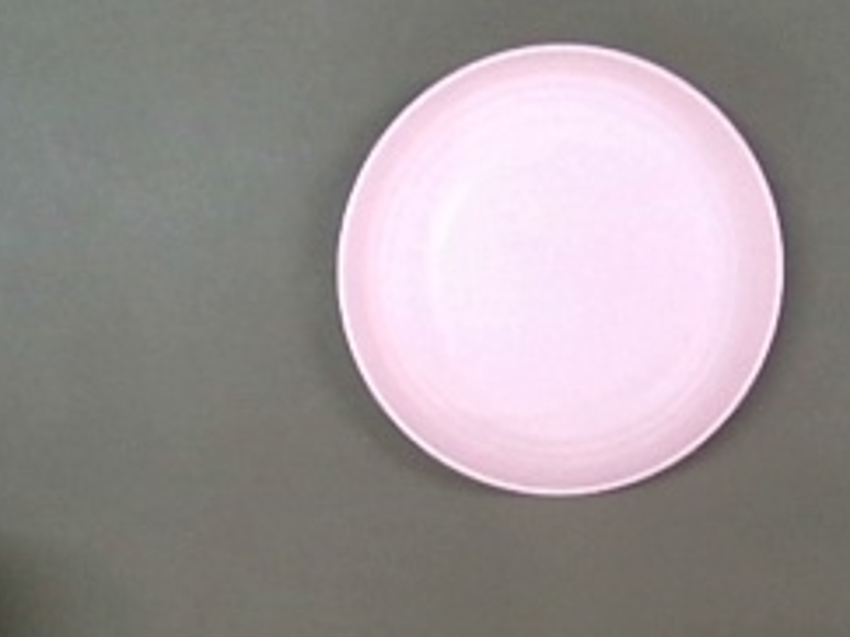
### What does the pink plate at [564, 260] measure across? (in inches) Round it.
approx. 8 inches

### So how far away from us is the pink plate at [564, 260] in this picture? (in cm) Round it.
approx. 63 centimeters

